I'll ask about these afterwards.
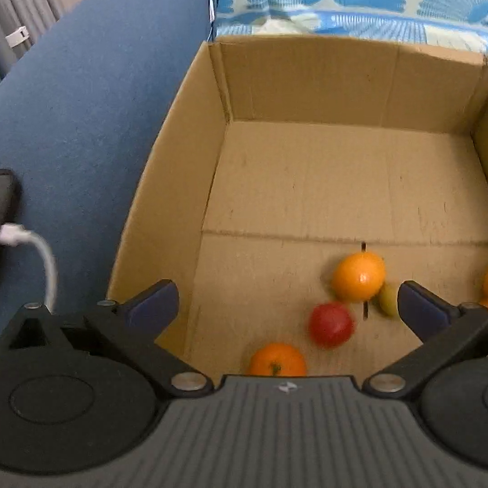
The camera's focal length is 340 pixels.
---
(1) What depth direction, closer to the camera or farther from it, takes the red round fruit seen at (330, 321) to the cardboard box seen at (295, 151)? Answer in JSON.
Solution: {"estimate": "farther"}
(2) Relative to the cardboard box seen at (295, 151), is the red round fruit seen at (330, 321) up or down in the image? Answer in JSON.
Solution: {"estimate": "down"}
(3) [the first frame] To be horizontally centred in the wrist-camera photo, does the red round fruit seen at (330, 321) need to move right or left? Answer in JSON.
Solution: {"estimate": "left"}
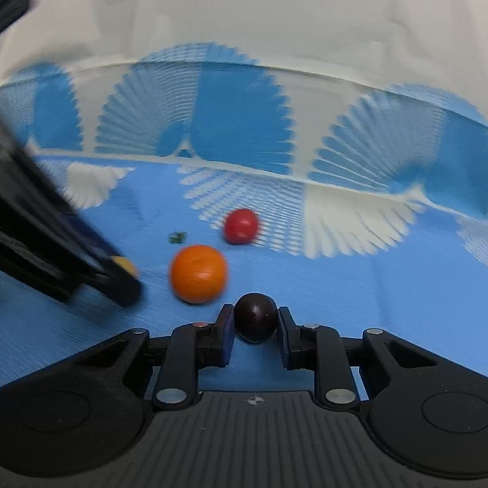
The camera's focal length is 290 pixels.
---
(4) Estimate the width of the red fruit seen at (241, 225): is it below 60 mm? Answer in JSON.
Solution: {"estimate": true}
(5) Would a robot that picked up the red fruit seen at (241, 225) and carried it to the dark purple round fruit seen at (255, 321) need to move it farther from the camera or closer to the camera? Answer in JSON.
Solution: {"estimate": "closer"}
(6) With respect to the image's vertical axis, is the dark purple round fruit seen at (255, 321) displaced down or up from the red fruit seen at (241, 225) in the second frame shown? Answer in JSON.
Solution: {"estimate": "down"}
